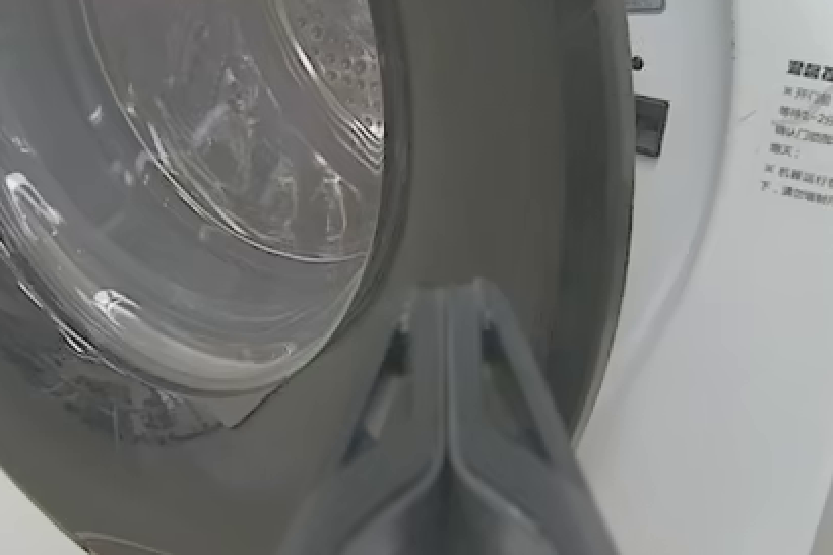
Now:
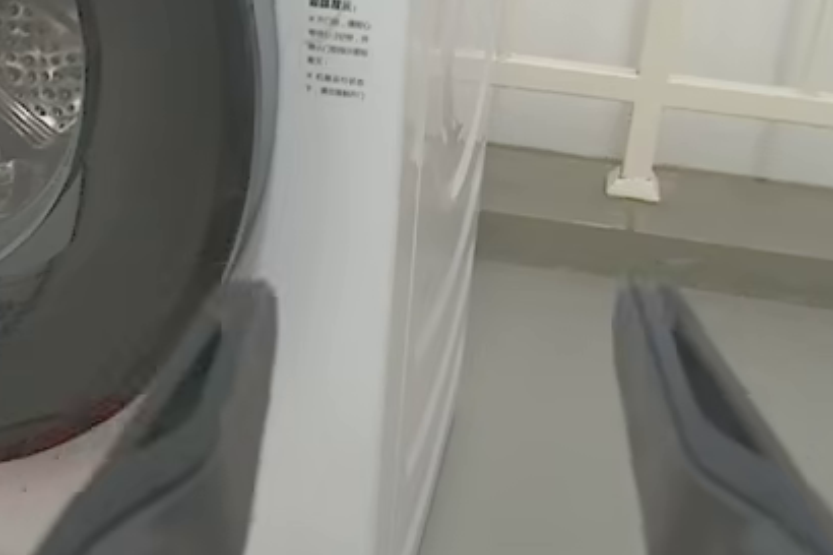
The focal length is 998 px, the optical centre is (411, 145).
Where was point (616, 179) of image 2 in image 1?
out of view
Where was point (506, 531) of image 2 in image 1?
out of view
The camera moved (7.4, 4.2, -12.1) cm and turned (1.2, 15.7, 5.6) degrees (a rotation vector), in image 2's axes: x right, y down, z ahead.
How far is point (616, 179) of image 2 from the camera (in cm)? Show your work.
Match in image 1: out of view, so can't triangulate
Estimated depth ~ 137.3 cm
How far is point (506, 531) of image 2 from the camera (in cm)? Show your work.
Match in image 1: out of view, so can't triangulate
Estimated depth ~ 84.3 cm
